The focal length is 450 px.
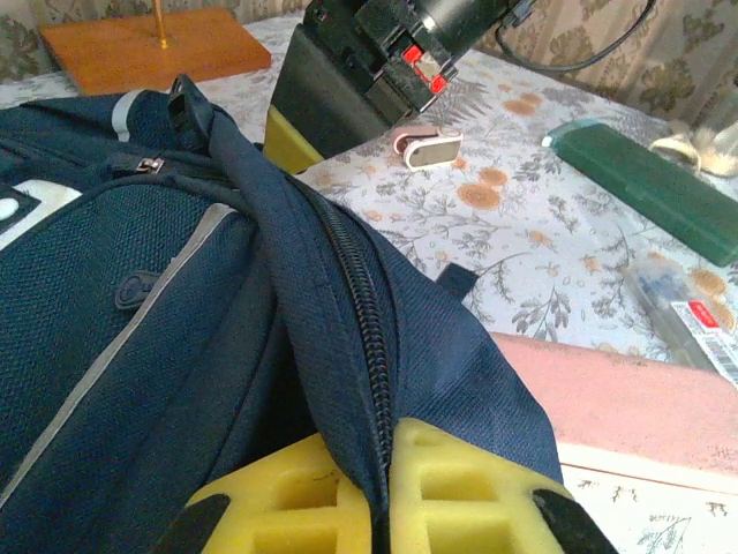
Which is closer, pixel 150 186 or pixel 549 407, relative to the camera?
pixel 150 186

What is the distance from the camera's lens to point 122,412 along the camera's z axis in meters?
0.122

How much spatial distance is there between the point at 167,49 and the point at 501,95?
40.5 centimetres

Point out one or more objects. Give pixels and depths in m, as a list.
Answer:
- packet (692, 317): 0.309 m
- green case (645, 185): 0.425 m
- pink case (627, 399): 0.243 m

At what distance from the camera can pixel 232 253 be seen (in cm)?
14.0

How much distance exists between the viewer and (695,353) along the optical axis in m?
0.294

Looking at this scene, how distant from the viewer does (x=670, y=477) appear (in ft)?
0.736

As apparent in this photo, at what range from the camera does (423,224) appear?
375 mm

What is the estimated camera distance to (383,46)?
0.169 meters

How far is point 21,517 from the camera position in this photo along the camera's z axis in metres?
0.112

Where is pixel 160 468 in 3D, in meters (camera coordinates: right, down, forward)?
(-0.056, 0.050, 0.117)

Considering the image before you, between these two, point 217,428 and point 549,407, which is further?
point 549,407

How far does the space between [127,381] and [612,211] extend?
1.411ft

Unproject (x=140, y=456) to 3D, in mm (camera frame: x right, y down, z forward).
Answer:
(-64, 49, 121)

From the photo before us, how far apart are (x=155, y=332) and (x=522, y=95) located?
23.14 inches

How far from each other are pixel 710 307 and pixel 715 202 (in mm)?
126

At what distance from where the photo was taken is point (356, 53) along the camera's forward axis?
7.55 inches
